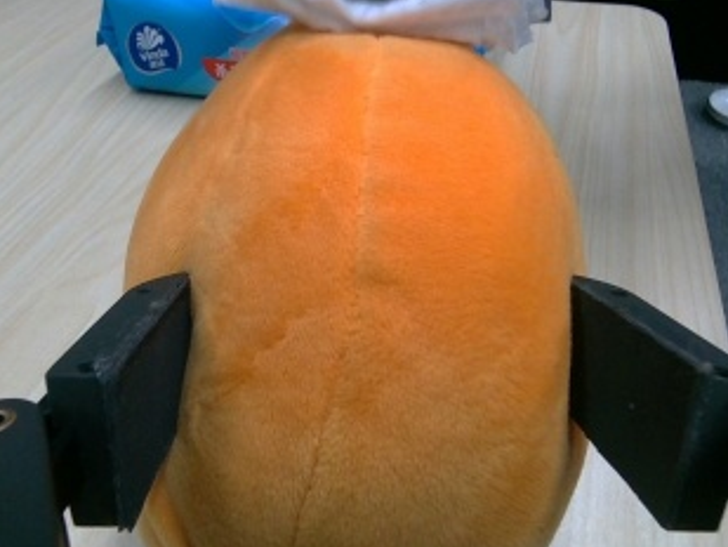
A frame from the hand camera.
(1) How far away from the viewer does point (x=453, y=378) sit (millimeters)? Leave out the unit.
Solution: 75
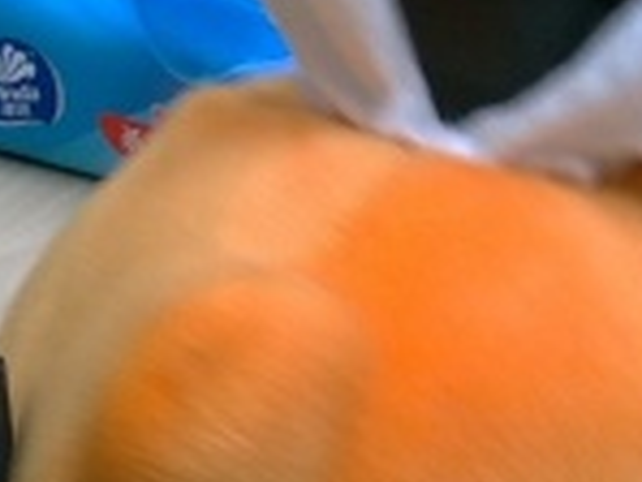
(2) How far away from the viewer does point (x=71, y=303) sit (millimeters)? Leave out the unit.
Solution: 98
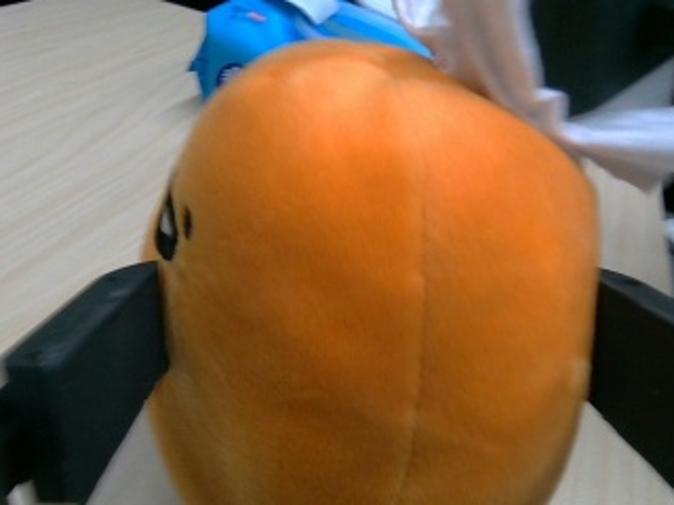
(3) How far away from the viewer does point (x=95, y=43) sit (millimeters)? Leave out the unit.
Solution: 391
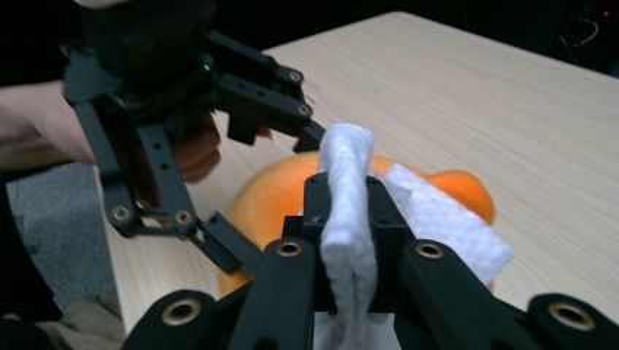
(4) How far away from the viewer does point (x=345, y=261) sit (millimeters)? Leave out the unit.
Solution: 71
